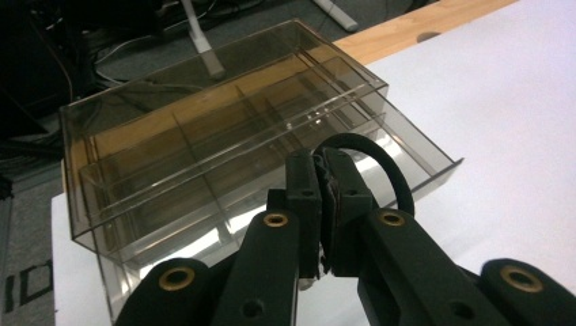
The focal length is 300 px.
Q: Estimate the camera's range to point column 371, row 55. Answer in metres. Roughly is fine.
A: 0.44
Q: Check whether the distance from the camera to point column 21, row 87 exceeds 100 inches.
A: No.
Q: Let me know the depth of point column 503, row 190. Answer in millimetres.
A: 275
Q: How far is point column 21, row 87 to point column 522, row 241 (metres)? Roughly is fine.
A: 1.54
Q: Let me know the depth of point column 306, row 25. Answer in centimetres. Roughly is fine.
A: 28
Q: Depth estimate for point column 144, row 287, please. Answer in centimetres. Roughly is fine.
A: 6
